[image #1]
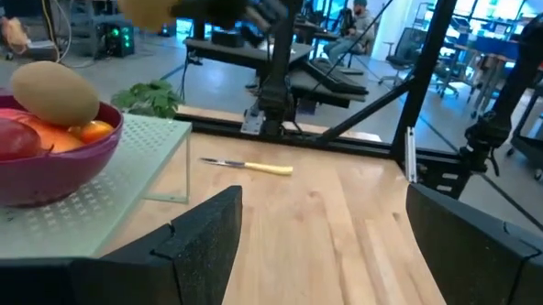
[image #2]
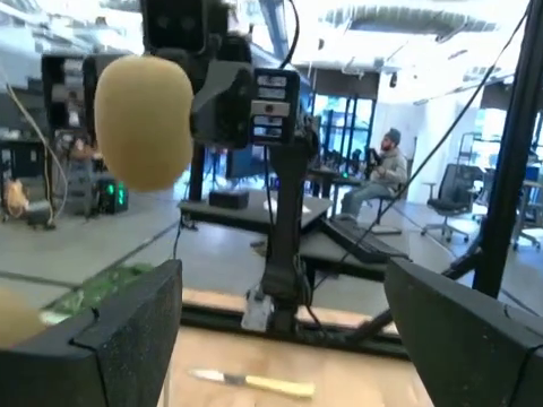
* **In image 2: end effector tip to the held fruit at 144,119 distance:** 11.1 cm
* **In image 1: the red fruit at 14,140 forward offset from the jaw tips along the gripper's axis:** 10.4 cm
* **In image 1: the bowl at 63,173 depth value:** 22.9 cm
